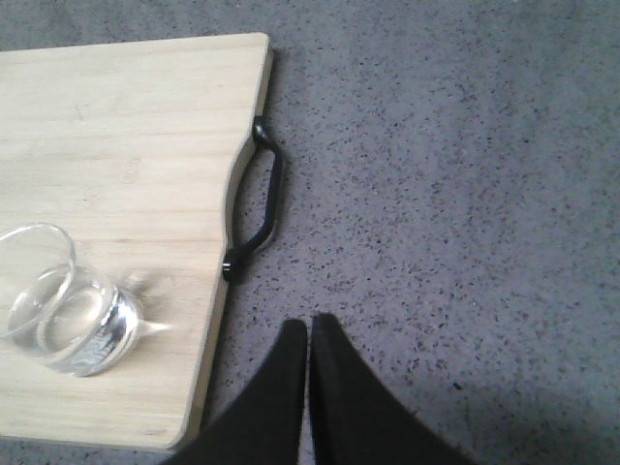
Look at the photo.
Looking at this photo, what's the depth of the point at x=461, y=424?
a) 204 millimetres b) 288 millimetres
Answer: a
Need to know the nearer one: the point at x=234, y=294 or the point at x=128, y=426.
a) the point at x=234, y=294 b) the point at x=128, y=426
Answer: b
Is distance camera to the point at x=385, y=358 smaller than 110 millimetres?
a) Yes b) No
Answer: b
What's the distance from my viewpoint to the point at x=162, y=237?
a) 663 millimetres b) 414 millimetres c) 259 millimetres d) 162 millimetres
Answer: c
